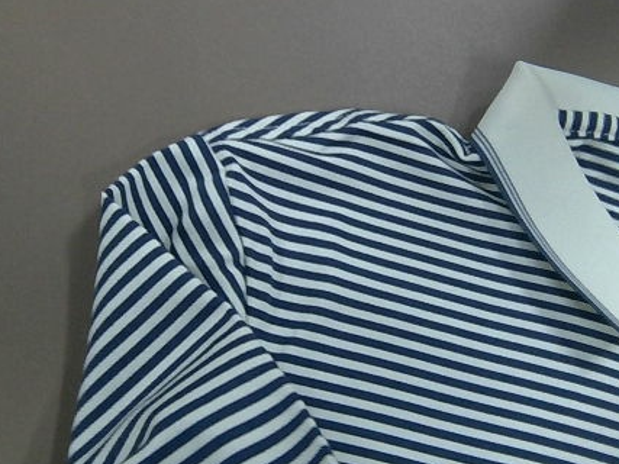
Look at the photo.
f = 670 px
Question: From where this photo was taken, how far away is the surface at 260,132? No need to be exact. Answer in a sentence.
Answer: Judging by eye, the surface at 260,132 is 25 cm from the camera.

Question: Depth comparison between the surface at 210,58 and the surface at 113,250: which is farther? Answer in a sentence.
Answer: Comparing the surface at 210,58 with the surface at 113,250, the object at greater depth is the surface at 210,58.

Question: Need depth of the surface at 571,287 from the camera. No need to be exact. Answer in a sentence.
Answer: Looking through the camera, the surface at 571,287 is about 26 cm away.

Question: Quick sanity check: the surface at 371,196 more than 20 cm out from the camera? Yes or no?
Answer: Yes.

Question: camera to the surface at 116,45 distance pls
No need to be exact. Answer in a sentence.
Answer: The surface at 116,45 has a depth from the camera of 26 cm.

